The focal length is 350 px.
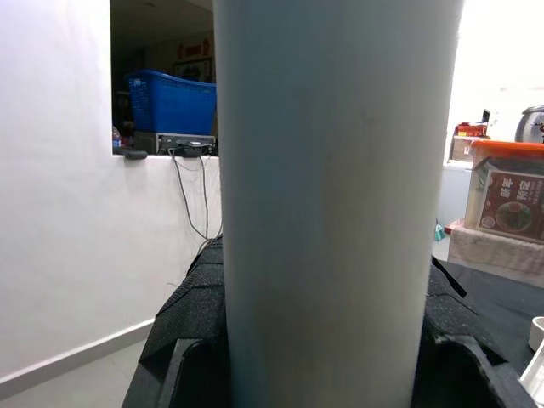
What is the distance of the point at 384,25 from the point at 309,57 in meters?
0.012

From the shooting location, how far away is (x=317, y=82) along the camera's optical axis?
0.051 m

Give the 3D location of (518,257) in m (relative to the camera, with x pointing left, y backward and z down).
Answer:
(-0.699, -0.978, 0.165)

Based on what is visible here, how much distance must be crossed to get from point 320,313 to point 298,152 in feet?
0.091

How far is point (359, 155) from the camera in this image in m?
0.054

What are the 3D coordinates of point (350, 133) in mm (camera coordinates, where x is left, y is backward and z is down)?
(-12, -53, -10)

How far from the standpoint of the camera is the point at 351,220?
56mm

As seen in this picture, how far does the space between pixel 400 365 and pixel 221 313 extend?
3.4 cm

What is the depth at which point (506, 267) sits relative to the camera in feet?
3.265

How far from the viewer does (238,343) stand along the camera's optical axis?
6.2 cm

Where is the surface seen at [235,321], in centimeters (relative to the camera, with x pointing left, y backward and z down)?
(0.7, -6.2, 2.2)

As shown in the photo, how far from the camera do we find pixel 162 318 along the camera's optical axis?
0.067 meters

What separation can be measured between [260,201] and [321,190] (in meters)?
0.011

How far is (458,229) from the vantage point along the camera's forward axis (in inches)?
42.43

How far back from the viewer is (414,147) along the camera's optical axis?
5.6 centimetres

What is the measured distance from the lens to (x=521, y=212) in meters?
1.010

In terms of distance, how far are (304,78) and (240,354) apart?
0.048m

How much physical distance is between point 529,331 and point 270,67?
636mm
